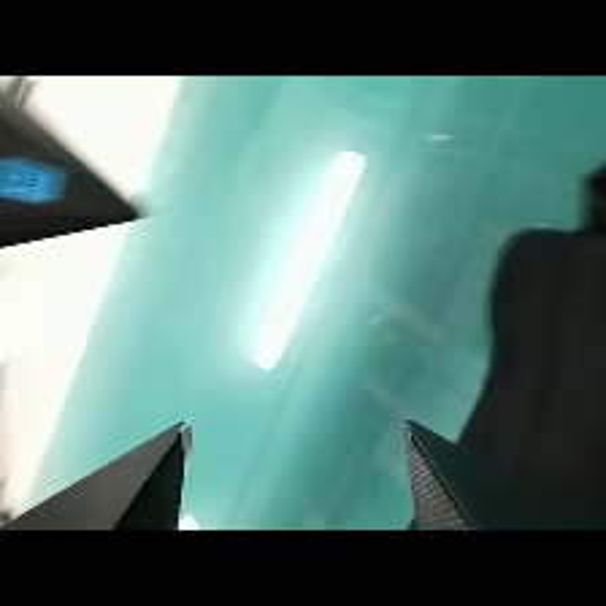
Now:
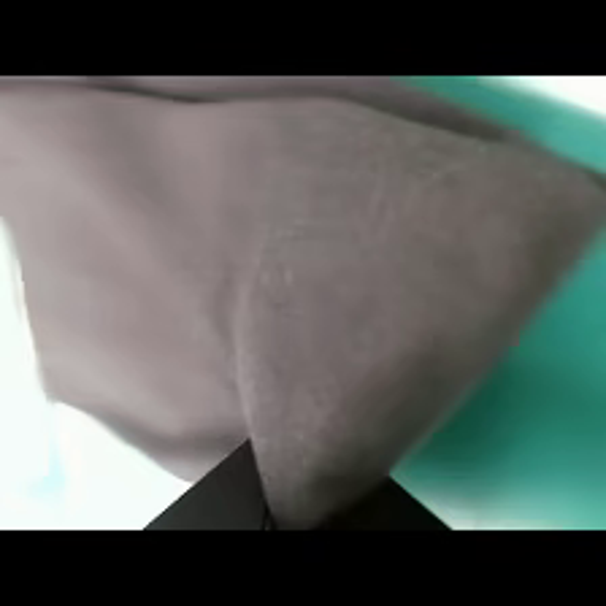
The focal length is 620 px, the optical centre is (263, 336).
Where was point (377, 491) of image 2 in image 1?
on the gripper
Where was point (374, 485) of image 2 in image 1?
on the gripper
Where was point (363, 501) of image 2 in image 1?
on the gripper
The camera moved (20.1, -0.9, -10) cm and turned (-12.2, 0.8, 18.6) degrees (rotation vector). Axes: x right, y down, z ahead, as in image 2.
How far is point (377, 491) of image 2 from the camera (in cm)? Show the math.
Same point in image 1: it moves with the camera, so can't triangulate
Depth ≈ 14.1 cm
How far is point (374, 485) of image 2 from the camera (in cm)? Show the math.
Same point in image 1: it moves with the camera, so can't triangulate
Depth ≈ 14.4 cm
